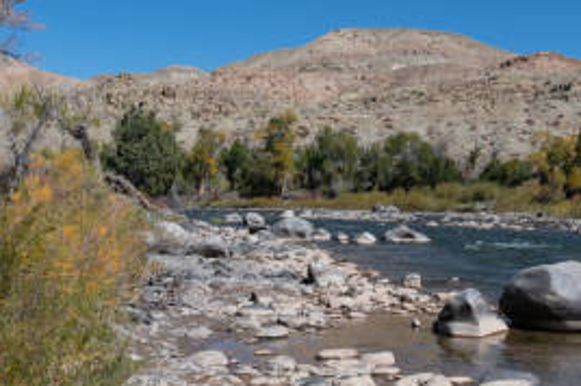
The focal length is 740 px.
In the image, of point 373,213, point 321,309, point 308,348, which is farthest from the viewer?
point 373,213

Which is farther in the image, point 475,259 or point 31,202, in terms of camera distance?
point 475,259

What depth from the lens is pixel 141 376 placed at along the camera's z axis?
22.7 ft

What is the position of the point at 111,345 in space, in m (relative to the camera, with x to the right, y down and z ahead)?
(-1.00, 0.89, 4.51)

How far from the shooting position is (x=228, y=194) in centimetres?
6850

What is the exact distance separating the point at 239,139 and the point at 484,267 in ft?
184

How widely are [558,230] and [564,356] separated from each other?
2616 centimetres

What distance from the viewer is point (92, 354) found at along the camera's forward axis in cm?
415

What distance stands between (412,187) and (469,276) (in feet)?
153

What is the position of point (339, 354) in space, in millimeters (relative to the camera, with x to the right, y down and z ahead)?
(539, 1769, 8080)

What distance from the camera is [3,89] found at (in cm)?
2132

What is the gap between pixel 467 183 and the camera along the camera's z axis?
62.2 meters

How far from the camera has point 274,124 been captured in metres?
64.5

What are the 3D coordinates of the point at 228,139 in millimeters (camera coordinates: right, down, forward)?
(-6051, -5414, 80176)

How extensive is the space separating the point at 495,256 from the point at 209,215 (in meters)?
21.7

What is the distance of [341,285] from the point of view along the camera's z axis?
13.4 meters

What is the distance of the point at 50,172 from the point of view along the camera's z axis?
10369mm

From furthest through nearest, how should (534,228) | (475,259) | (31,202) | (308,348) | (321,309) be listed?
(534,228), (475,259), (321,309), (308,348), (31,202)

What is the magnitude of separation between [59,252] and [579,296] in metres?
7.03

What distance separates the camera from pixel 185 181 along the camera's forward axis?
66246mm

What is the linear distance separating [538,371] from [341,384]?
2.33 meters

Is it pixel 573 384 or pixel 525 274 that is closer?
pixel 573 384
